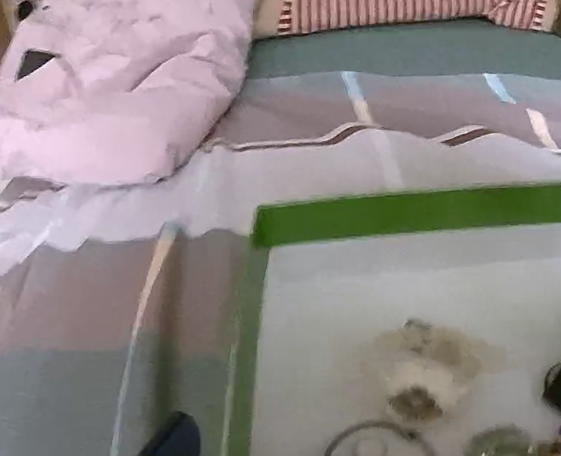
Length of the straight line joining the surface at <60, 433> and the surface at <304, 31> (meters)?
approximately 0.809 meters
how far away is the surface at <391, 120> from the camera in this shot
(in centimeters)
approximately 47.9 centimeters
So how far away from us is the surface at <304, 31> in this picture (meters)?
approximately 0.842 meters
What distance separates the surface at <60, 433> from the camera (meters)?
approximately 0.260 meters
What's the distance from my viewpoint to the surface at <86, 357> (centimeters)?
approximately 30.7 centimeters
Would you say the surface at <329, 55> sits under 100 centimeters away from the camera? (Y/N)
Y
